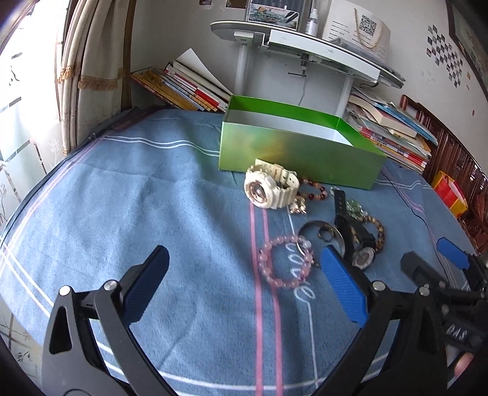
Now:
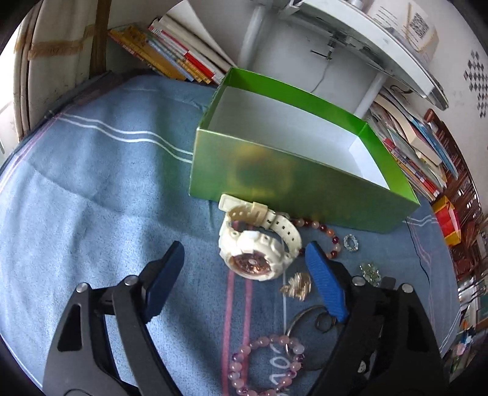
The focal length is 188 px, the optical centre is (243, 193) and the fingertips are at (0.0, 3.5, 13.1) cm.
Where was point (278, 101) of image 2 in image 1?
[270, 115]
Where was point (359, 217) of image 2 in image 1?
[342, 176]
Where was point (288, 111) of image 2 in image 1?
[280, 121]
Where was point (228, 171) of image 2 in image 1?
[242, 147]
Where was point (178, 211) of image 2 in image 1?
[213, 176]
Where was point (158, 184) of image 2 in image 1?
[198, 163]
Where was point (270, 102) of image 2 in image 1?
[265, 116]
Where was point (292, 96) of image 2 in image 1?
[282, 110]
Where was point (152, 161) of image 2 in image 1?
[191, 154]
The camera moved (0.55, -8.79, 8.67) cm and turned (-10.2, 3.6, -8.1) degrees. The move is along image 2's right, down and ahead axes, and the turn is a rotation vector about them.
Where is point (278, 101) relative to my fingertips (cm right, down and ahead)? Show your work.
Match in image 1: (270, 115)
Lens distortion: significant, but it mostly cancels in the depth
Without the rotation = (270, 115) rotated by (10.2, -3.6, 8.1) degrees = (274, 78)
Disparity in y = 78 - 101 = -23 px
Pixels from centre = 78 - 193 = -115 px
Depth = (focal length * move down - pixels from centre * move ahead) / disparity = (188 * (-8.79) - (-115) * 8.67) / (-23) = (-1652.52 - (-997.05)) / (-23) = -655.47 / (-23) = 28.5 cm
Right of the camera ≈ 5.7 cm
Down from the camera ≈ -15.5 cm
From the fingertips = (right, down, depth) - fingertips = (5.7, -15.5, 28.5) - (0.0, 3.5, 13.1) = (5.7, -19.0, 15.4) cm
Is that point where the fingertips would close? no
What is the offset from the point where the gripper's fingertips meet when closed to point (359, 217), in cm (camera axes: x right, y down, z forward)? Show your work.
Match in image 1: (342, 176)
Lens distortion: too large to triangulate
Depth ≈ 18.0 cm
Right of the camera ≈ 12.9 cm
Down from the camera ≈ 2.7 cm
From the fingertips = (right, down, depth) - fingertips = (12.9, 2.7, 18.0) - (0.0, 3.5, 13.1) = (12.9, -0.8, 4.9) cm
Is that point where the fingertips would close? no
